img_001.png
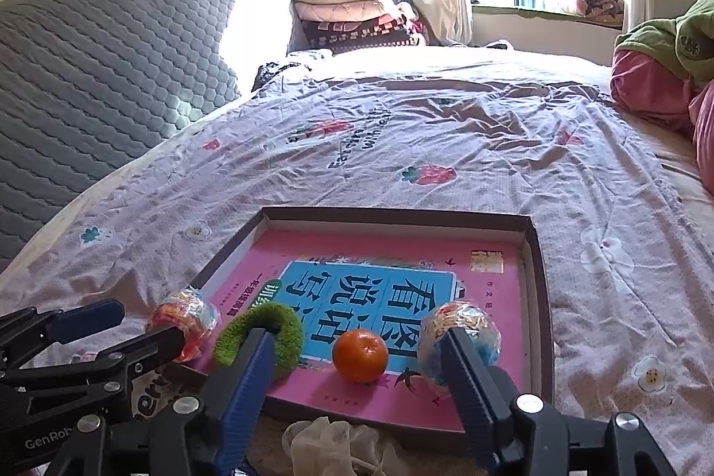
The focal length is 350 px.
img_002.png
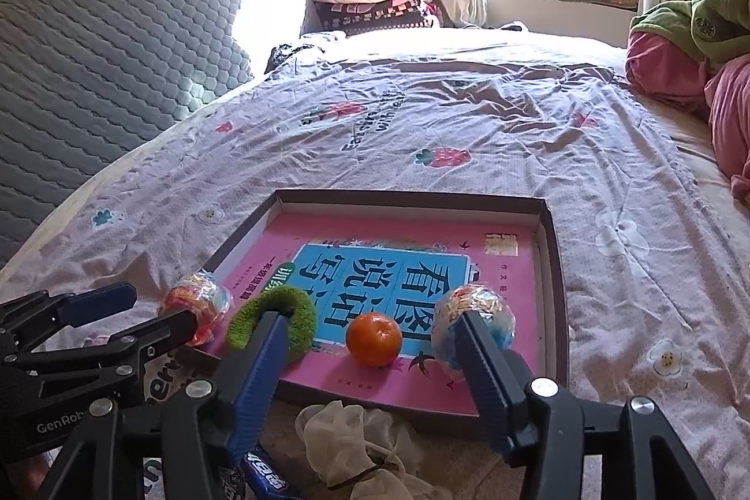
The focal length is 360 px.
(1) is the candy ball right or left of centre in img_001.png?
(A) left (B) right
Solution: A
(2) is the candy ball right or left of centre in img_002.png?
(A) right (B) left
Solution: B
